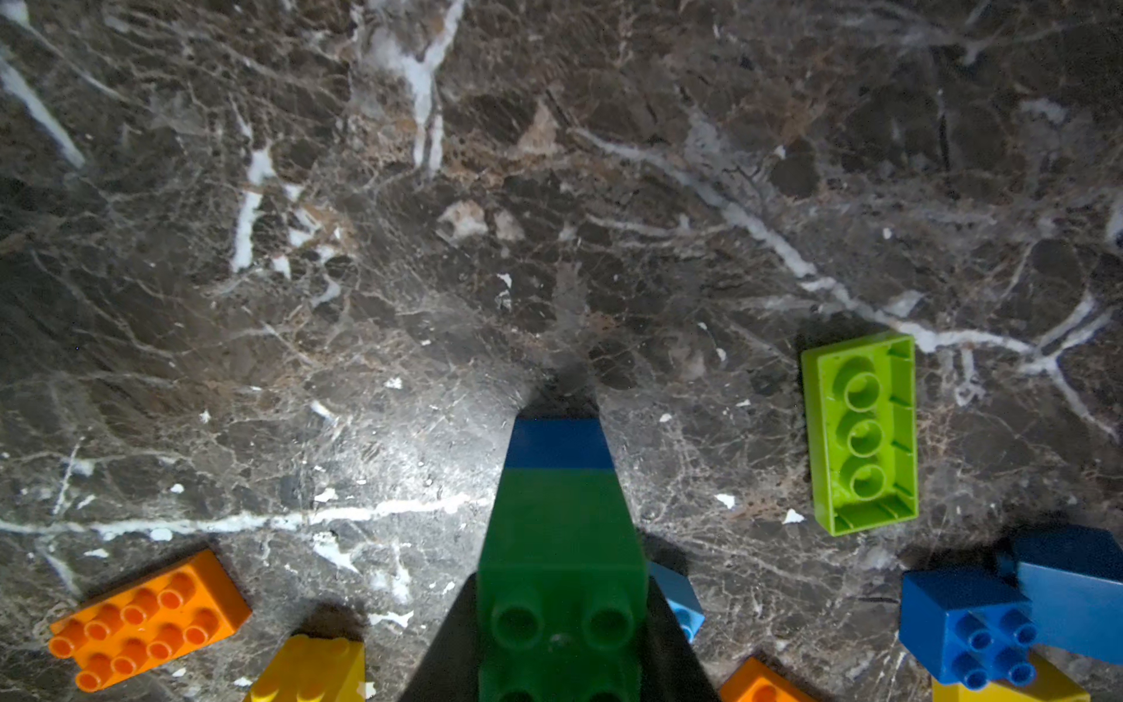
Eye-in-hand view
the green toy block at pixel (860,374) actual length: 3 inches
